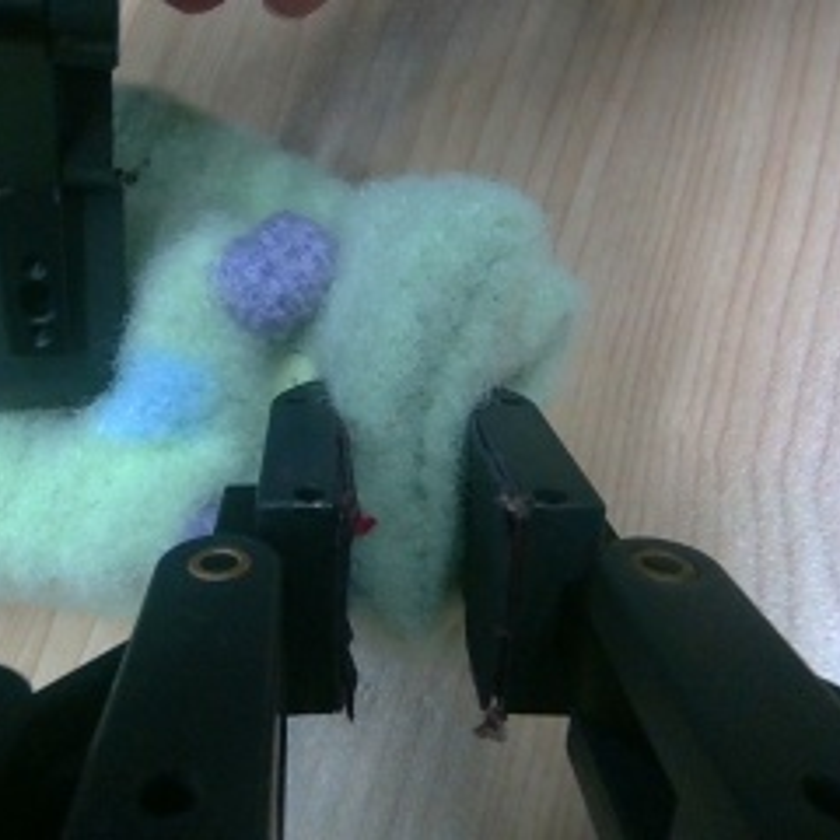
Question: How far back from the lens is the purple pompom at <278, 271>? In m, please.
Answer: 0.099 m

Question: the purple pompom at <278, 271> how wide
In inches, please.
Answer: 0.6 in

